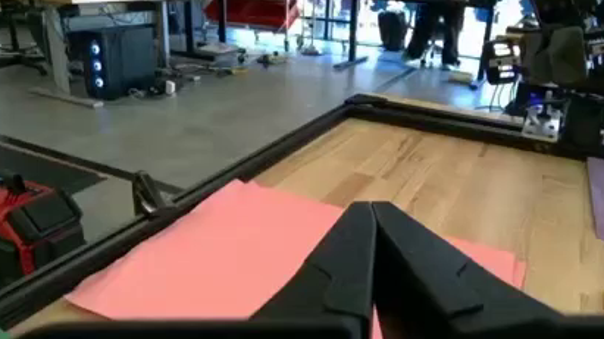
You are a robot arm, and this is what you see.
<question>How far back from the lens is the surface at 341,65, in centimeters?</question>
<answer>It's 492.0 cm away.</answer>
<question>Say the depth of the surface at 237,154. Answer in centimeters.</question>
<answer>268.8 cm.</answer>
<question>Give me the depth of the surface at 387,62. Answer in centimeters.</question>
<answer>It's roughly 504.6 cm from the lens.</answer>
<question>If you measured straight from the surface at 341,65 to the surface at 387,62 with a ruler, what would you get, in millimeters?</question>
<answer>Close to 525 mm.</answer>
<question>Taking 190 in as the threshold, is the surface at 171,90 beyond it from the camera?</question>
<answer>no</answer>
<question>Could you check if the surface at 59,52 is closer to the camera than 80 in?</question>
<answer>no</answer>
